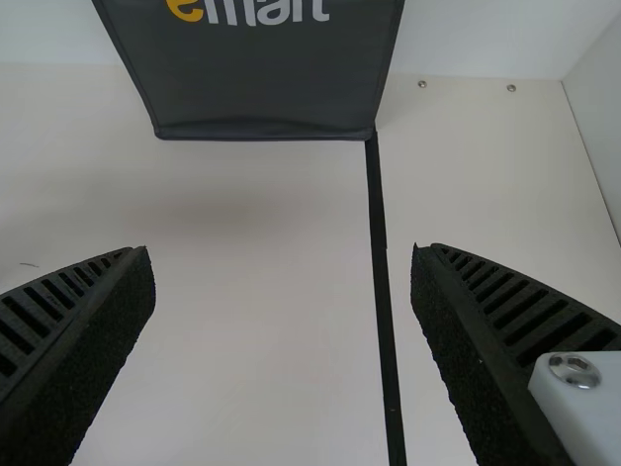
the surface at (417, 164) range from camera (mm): 525
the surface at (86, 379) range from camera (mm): 79
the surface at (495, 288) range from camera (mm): 91
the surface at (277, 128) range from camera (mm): 510
